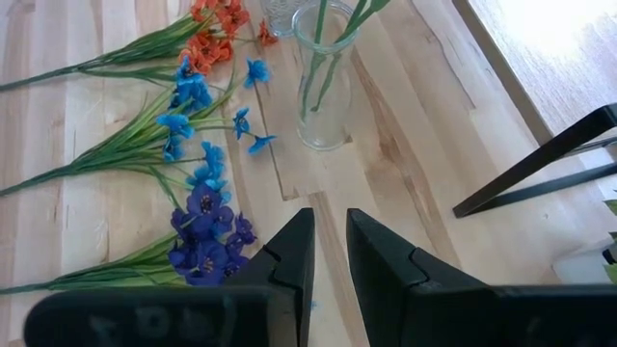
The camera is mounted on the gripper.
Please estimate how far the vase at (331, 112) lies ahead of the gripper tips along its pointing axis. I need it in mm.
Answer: Approx. 253 mm
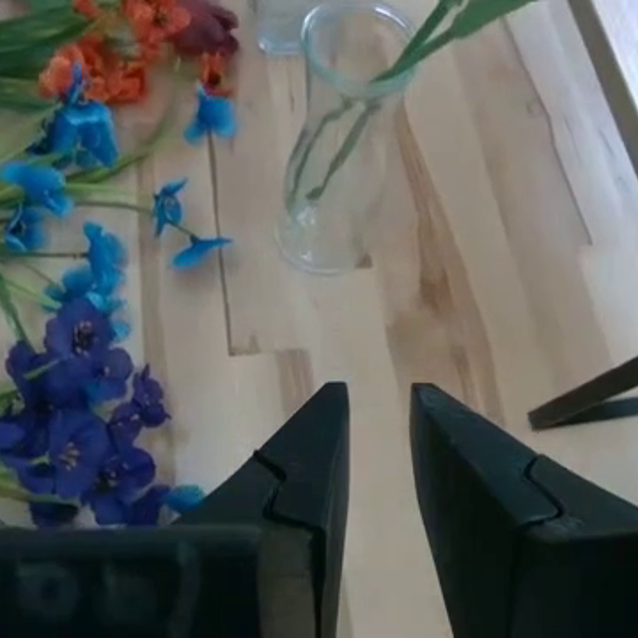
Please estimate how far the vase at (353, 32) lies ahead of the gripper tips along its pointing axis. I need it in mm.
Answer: Approx. 153 mm
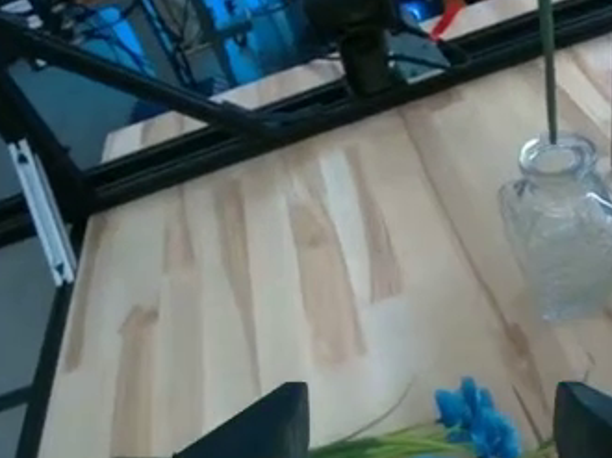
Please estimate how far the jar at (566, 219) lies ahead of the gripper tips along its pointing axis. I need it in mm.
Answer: Approx. 259 mm
